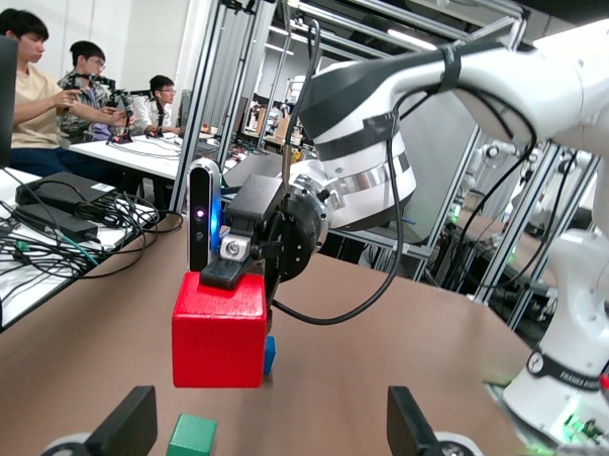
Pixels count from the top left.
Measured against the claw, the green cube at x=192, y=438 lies left.
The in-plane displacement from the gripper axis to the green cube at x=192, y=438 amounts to 12.1 cm left and 20.2 cm down.
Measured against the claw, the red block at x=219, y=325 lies left.
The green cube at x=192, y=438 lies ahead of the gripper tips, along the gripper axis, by 30.0 cm.
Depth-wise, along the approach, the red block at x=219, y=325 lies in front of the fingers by 14.0 cm.
